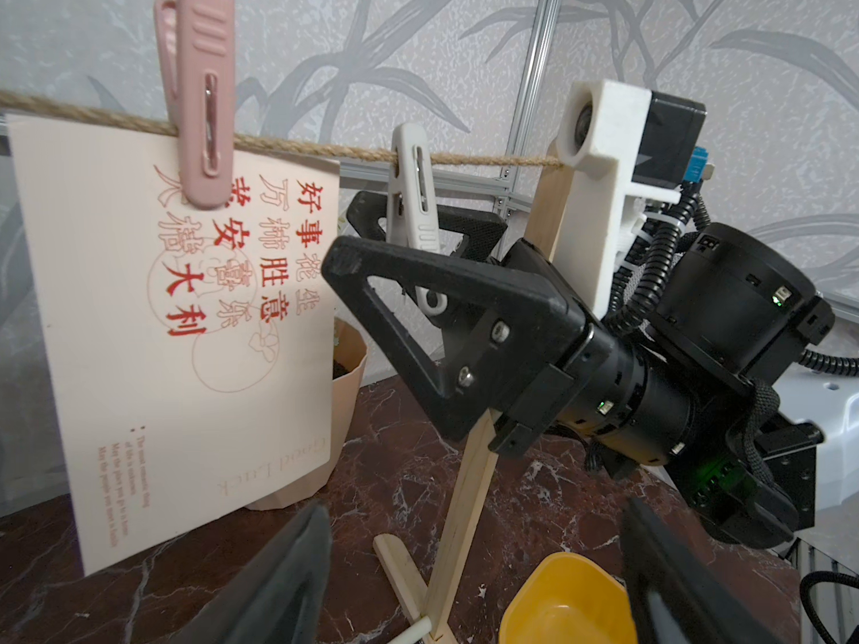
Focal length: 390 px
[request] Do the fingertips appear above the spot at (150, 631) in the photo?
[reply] Yes.
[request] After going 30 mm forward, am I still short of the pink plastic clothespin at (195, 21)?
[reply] Yes.
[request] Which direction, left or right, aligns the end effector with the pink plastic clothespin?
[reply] left
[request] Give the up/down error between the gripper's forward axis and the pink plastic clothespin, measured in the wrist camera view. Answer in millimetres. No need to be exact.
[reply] 104 up
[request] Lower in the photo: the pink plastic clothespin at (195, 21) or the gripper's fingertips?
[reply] The gripper's fingertips.
